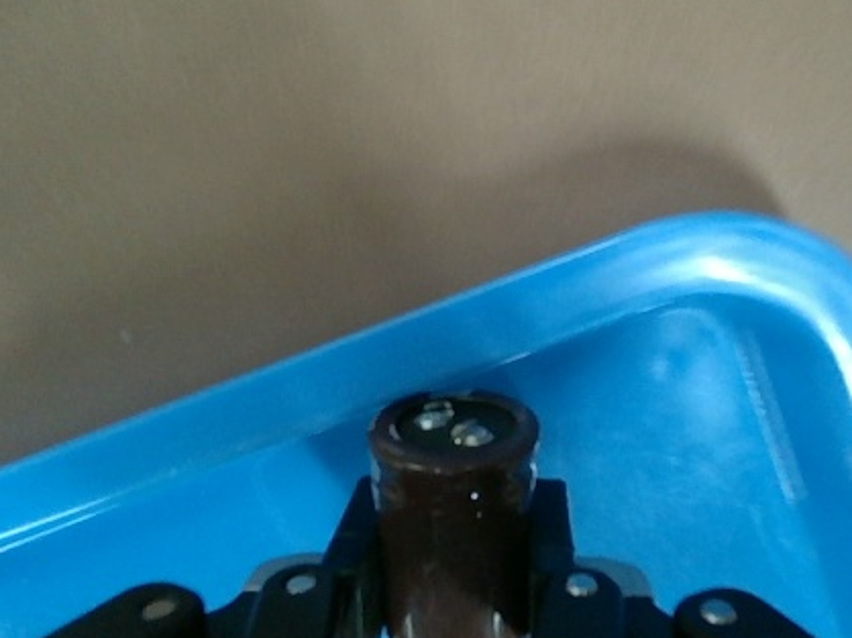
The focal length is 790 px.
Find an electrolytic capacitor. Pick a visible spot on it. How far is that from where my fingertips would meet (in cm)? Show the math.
Where the fingertips would meet: at (460, 551), depth ≈ 16.4 cm
Electrolytic capacitor: at (447, 549), depth ≈ 12.7 cm
Forward = object depth − fingertip depth = 12.7 − 16.4 = -3.7 cm
Right of the fingertips ≈ 0.0 cm
Down from the fingertips ≈ -1.4 cm
Straight-line distance = √(forward² + right² + down²) = √((-3.7)² + 0.0² + (-1.4)²) = 4.0 cm
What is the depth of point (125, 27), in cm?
15.6
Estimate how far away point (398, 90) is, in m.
0.158
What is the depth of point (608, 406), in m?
0.172
